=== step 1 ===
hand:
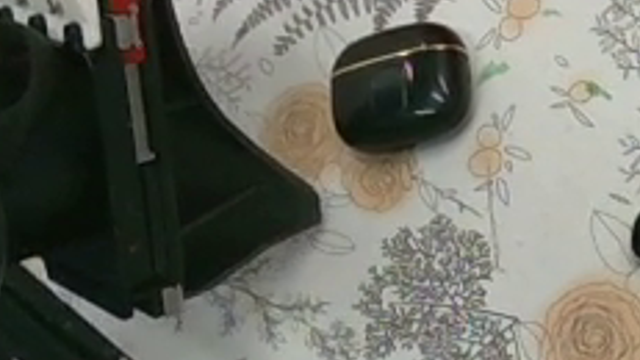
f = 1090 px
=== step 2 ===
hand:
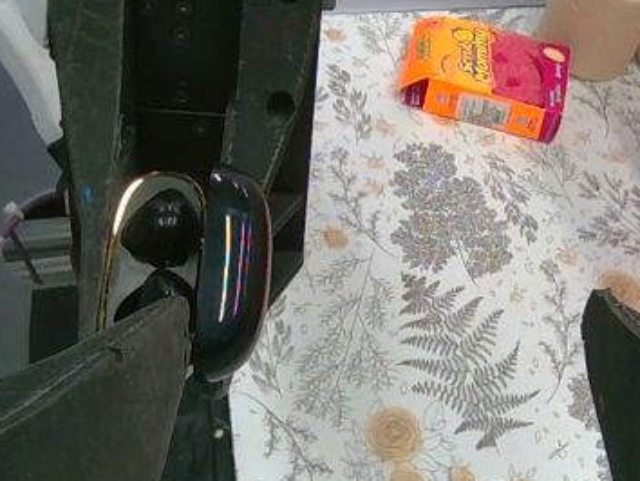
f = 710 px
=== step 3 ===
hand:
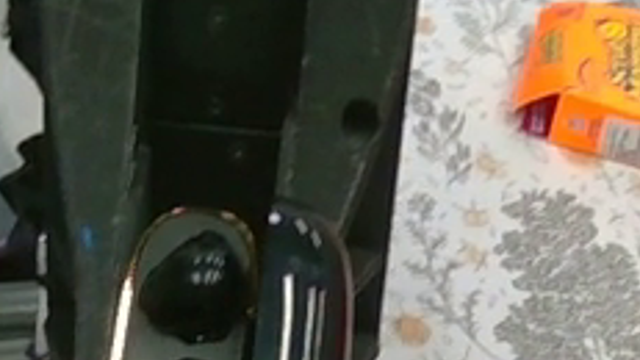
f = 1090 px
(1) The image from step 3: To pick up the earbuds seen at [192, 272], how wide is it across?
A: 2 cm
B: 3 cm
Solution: A
